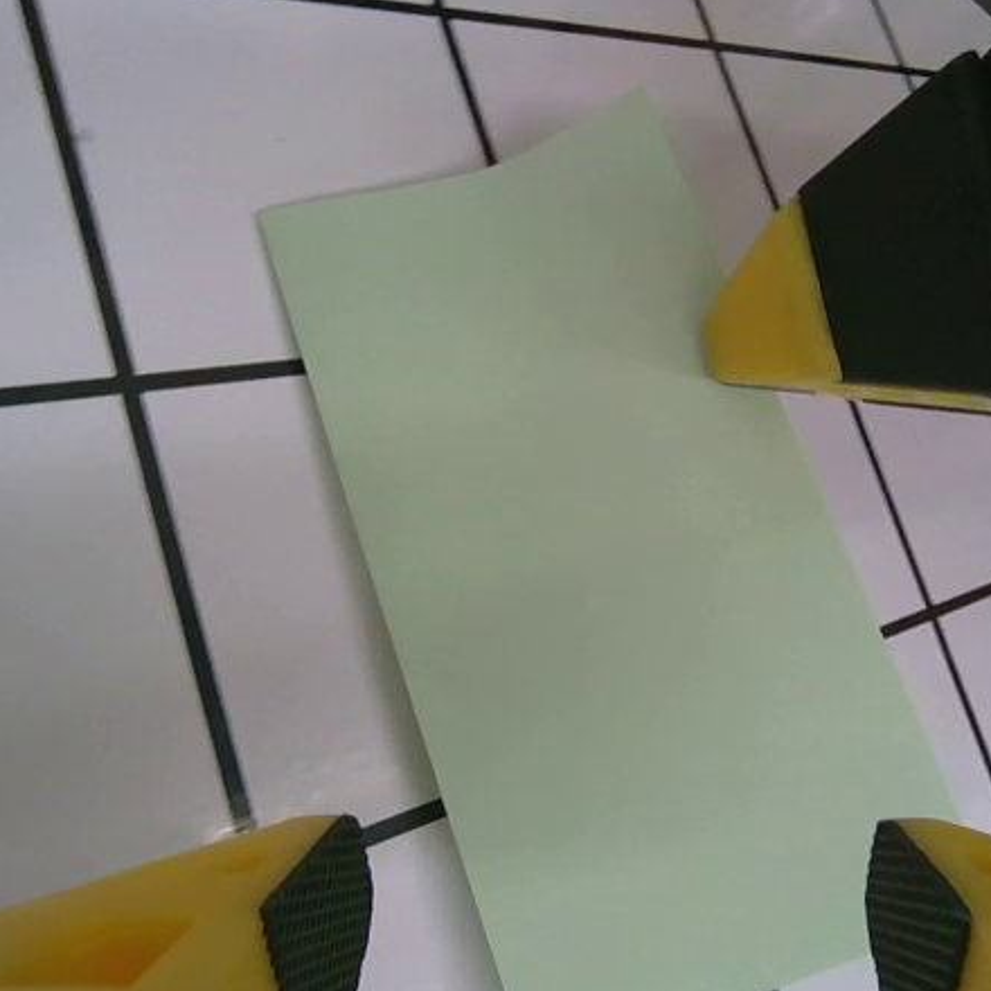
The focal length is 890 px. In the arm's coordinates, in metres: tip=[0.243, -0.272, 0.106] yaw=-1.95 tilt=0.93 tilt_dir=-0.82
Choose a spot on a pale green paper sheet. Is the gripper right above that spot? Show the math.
Pale green paper sheet: pixel (667, 719)
Where the gripper would land: (364, 858)
Error right in the image ~ 0.070 m
Error up in the image ~ 0.032 m
Image right, in the arm's axes = (cos(yaw), sin(yaw)) = (cos(-1.95), sin(-1.95)) = (-0.370, -0.929)
Image up, in the arm's axes = (-sin(yaw), cos(yaw)) = (0.929, -0.370)
Move = error right * image right + error up * image up = 0.070 * (-0.370, -0.929) + 0.032 * (0.929, -0.370) = (0.004, -0.077) m
New position = tip + move = (0.243, -0.272) + (0.004, -0.077) = (0.247, -0.349) m
Length of the move = sqrt(0.004**2 + (-0.077)**2) = 0.077 m
Lined up (within 0.02 m)? 0.077 >= 0.02, so no
